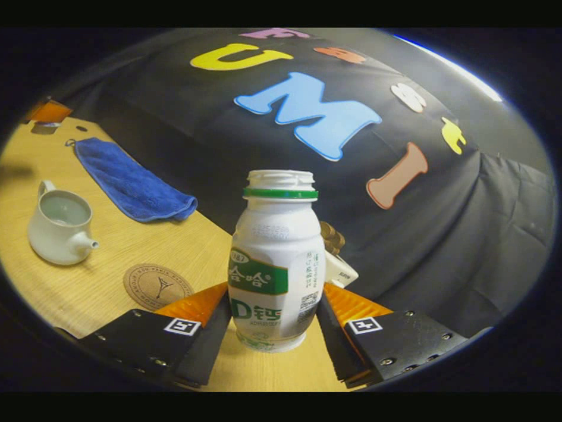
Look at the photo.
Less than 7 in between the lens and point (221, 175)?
no
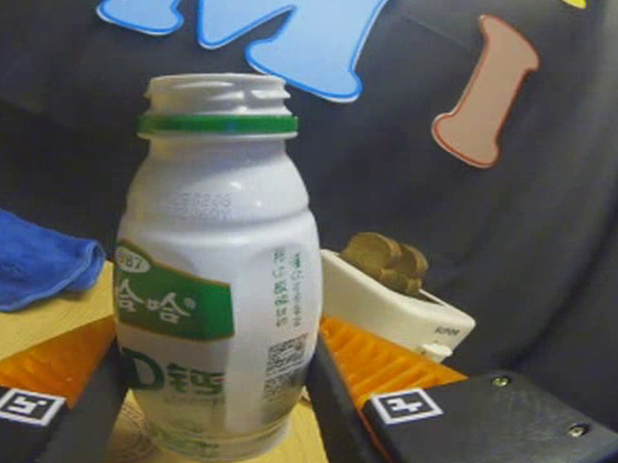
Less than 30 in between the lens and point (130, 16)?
yes
